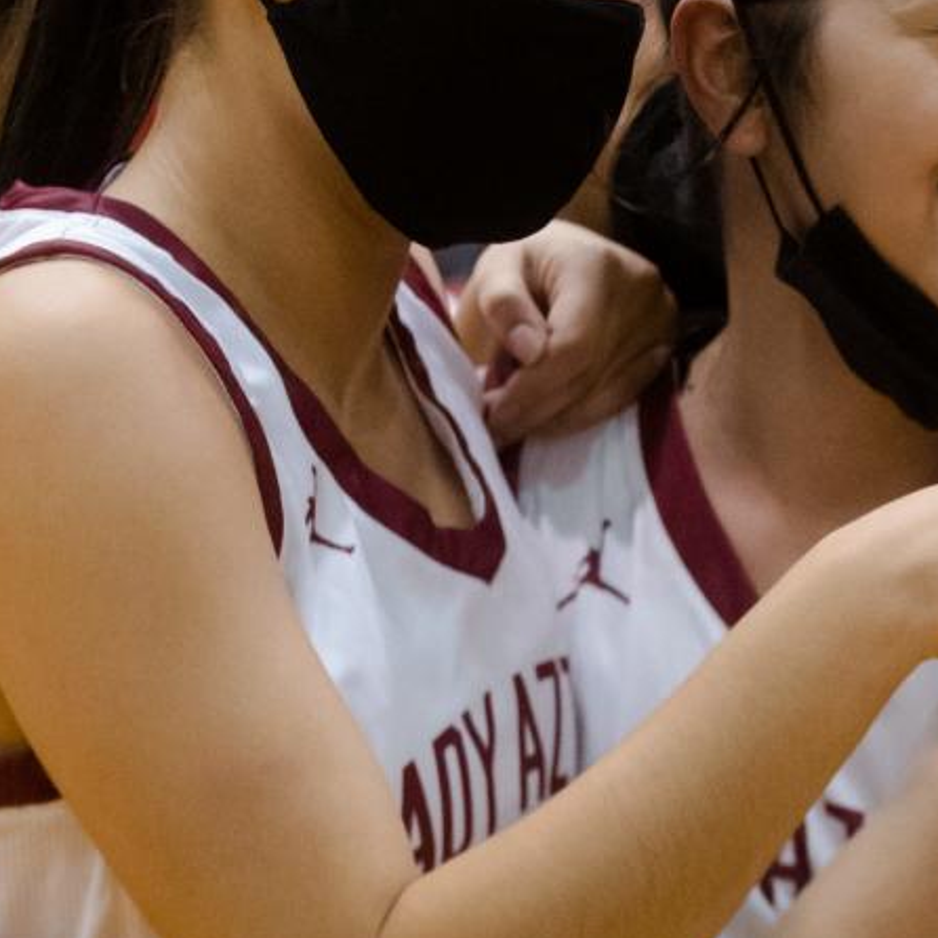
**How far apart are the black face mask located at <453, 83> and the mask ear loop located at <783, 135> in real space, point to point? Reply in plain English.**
Straight-line distance, the black face mask located at <453, 83> to the mask ear loop located at <783, 135>: 0.17 m.

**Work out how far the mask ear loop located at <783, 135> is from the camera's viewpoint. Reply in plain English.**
The distance from the camera to the mask ear loop located at <783, 135> comes out to 1.53 m.

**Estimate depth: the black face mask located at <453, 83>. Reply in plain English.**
In this image, the depth of the black face mask located at <453, 83> is roughly 1.41 m.

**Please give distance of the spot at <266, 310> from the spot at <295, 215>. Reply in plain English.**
The distance separating the spot at <266, 310> and the spot at <295, 215> is roughly 0.04 m.

